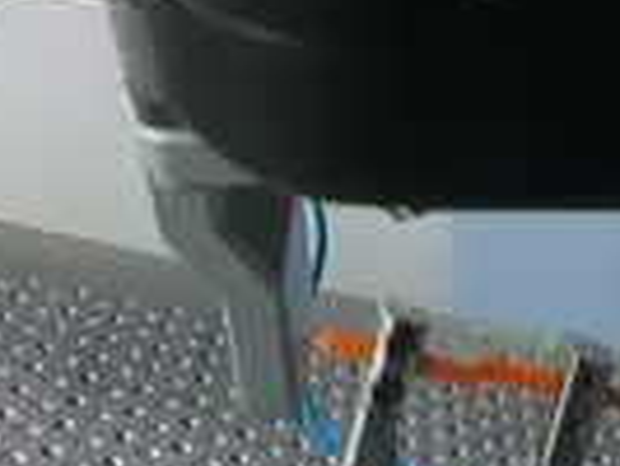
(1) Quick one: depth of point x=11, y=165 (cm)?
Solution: Roughly 113.4 cm from the viewpoint.
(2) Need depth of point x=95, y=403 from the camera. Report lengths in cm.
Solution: Somewhere near 51.1 cm.
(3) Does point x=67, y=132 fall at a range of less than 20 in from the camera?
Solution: No.
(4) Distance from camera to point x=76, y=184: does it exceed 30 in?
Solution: Yes.
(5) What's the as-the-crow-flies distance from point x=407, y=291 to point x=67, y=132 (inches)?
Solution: 11.4 in
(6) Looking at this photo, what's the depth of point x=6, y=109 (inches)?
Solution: 44.2 in.
